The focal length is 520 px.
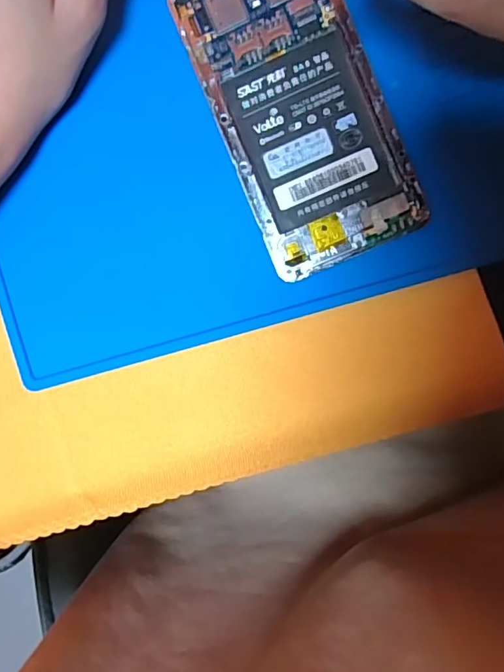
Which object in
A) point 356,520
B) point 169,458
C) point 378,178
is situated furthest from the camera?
point 356,520

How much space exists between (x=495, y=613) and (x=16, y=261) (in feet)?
0.907

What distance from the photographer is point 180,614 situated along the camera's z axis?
309 mm

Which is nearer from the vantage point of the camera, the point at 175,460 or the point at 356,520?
the point at 175,460

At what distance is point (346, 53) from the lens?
22.3cm

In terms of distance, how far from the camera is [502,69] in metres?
0.222

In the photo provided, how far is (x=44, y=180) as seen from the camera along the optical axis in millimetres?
247

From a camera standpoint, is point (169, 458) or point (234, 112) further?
point (169, 458)

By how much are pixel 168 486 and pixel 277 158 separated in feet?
0.552

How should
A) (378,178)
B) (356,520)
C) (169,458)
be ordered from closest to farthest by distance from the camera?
1. (378,178)
2. (169,458)
3. (356,520)

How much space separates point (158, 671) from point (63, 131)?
0.914ft

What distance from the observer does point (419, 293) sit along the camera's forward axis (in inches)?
9.34

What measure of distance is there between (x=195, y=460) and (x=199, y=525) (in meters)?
0.134

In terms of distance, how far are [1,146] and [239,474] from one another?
7.37 inches

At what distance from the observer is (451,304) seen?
9.28 inches

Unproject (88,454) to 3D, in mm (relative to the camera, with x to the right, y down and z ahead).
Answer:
(-82, 59, 258)

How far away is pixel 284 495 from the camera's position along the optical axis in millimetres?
382

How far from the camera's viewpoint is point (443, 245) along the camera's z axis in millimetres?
234

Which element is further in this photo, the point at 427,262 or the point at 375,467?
the point at 375,467

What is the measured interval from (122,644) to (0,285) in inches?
7.82

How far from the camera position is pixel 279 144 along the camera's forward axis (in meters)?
0.230

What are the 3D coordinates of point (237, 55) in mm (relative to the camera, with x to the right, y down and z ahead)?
(-7, -123, 224)

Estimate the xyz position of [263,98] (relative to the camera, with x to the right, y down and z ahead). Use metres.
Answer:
(0.005, -0.106, 0.228)
